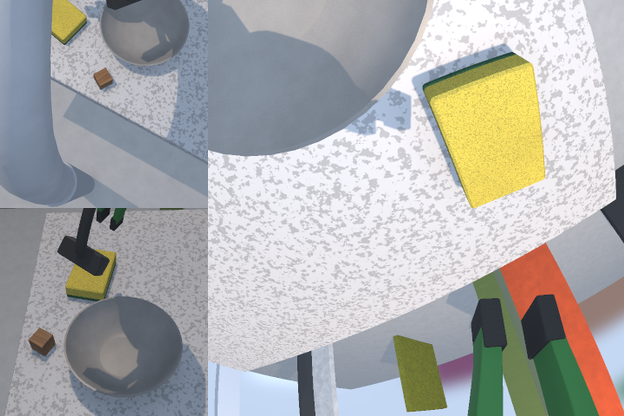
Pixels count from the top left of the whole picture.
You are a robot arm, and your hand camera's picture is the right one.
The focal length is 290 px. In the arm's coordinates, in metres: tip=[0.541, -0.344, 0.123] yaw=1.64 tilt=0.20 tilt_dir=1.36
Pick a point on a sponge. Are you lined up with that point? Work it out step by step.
Sponge: at (491, 126)
Going straight down, the gripper lands at: (440, 141)
Offset right in the image ≈ 0.027 m
Offset up in the image ≈ 0.028 m
Image right, in the arm's axes = (cos(yaw), sin(yaw)) = (cos(1.64), sin(1.64)) = (-0.069, 0.998)
Image up, in the arm's axes = (-sin(yaw), cos(yaw)) = (-0.998, -0.069)
Move = offset right · image right + offset up · image up = 0.027 · (-0.069, 0.998) + 0.028 · (-0.998, -0.069) = (-0.030, 0.025) m
New position = tip + move = (0.541, -0.344) + (-0.030, 0.025) = (0.511, -0.319) m
Length of the move = √((-0.030)² + 0.025²) = 0.039 m
Lined up (within 0.02 m)? 0.039 ≥ 0.02, so no
